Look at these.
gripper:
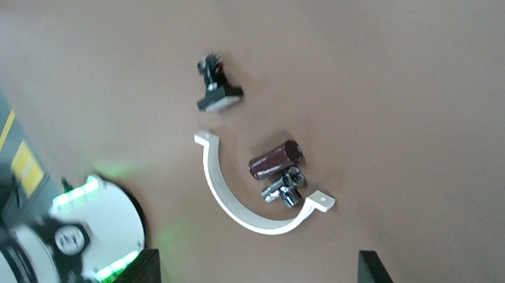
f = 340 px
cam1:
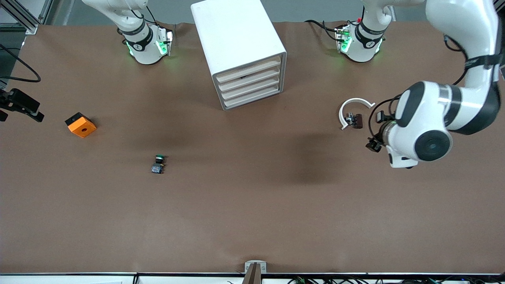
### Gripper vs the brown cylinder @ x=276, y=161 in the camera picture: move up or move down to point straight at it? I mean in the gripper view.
Up.

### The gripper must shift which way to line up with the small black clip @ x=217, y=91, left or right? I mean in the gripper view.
Left.

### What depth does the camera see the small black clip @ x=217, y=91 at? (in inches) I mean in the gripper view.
Around 15.4 inches.

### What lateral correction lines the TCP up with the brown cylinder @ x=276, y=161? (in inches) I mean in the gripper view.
0.2 inches right.

